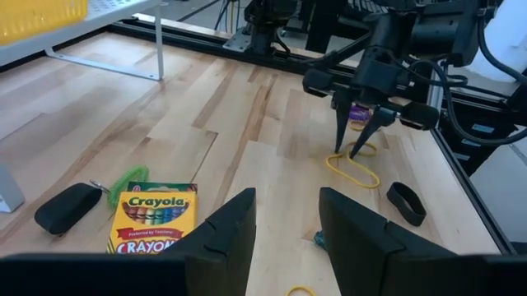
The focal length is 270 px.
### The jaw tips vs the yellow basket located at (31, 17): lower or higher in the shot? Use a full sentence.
The jaw tips are lower in the shot.

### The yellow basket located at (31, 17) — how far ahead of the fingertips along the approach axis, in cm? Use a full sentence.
Looking down the gripper's axis, the fingertips are behind the yellow basket located at (31, 17) by 14.3 cm.

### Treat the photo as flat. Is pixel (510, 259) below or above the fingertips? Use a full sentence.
In the photo, pixel (510, 259) is below the fingertips.

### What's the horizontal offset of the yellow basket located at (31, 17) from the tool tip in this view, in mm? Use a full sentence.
The arm's lateral step to align the jaws with the yellow basket located at (31, 17) is 202 mm to the left.

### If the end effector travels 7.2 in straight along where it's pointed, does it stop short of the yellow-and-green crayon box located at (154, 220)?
no

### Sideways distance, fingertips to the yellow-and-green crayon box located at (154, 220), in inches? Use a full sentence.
Taken left-right from the claw, the yellow-and-green crayon box located at (154, 220) is located 4.4 in to the left.

